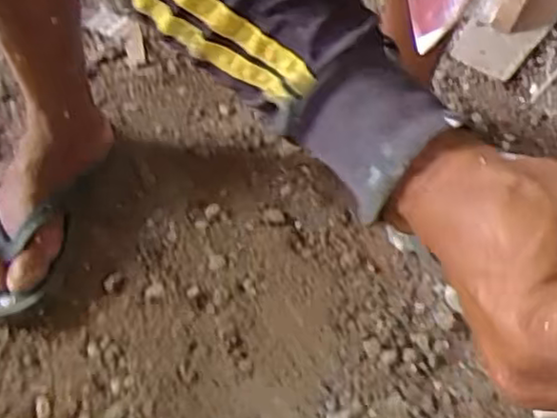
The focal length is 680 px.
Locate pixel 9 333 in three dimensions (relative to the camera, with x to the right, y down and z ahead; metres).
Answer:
(-0.265, 0.123, 0.723)

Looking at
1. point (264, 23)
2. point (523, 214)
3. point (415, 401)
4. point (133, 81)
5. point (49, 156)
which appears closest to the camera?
point (523, 214)

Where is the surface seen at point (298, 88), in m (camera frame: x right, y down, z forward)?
(0.009, -0.053, 0.296)

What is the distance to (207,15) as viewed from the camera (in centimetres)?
31.5

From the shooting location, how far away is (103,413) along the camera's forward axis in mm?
678

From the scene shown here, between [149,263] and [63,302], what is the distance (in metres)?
0.093

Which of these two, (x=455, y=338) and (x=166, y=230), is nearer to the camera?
(x=455, y=338)

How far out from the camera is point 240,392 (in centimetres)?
67.7

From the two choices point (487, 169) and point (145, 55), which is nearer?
point (487, 169)

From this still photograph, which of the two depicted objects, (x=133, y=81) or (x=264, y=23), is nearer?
(x=264, y=23)

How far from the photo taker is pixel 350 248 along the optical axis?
29.86 inches

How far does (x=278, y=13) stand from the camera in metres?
0.305

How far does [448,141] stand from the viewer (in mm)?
272

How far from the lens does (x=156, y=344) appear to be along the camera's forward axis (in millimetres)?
709

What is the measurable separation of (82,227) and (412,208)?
0.556m

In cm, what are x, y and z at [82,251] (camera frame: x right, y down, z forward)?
(-20.7, 4.4, 76.1)

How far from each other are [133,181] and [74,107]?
0.380ft

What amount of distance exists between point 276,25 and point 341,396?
1.445ft

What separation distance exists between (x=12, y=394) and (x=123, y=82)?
0.429 m

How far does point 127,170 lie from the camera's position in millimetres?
838

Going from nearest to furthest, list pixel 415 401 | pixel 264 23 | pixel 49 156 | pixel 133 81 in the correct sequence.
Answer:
1. pixel 264 23
2. pixel 415 401
3. pixel 49 156
4. pixel 133 81

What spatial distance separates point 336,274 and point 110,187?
281mm

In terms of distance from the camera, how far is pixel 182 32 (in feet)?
1.067
